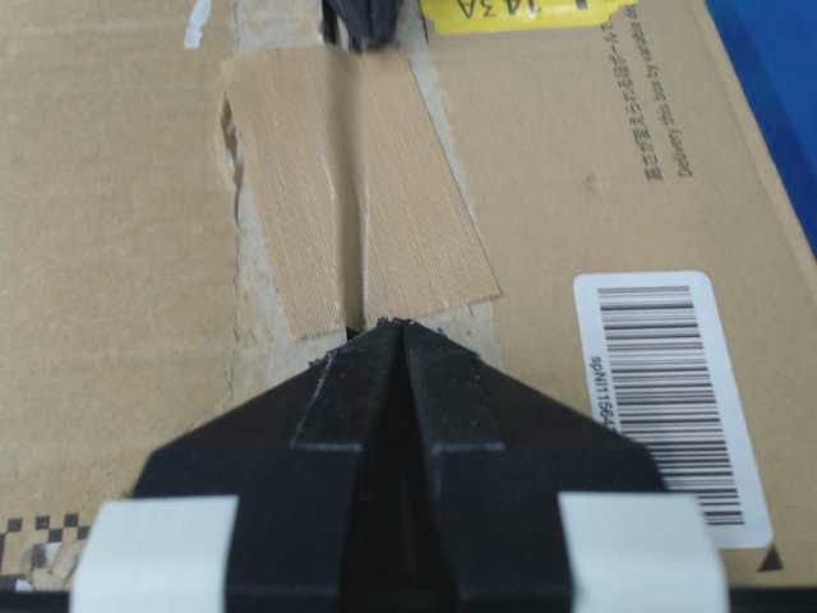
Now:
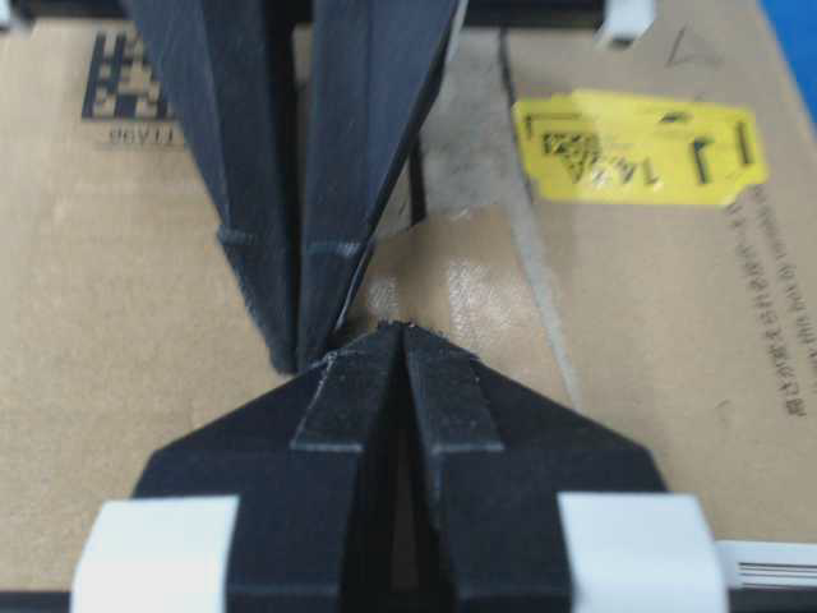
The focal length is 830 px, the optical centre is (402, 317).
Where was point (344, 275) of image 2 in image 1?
moved
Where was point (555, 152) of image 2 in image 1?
out of view
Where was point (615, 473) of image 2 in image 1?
on the gripper
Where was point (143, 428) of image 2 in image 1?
[94, 216]
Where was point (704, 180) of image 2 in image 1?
[582, 5]
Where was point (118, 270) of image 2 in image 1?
[66, 95]
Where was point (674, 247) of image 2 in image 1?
[554, 61]
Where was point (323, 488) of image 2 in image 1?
on the gripper
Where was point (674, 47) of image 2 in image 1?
out of view
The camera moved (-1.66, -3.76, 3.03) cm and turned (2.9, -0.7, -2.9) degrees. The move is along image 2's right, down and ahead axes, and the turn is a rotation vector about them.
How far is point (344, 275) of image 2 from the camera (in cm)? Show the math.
In image 1: it moved, so can't triangulate
Depth by eye ~ 13.7 cm
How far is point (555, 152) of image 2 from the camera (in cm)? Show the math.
In image 1: out of view, so can't triangulate
Depth by eye ~ 19.7 cm
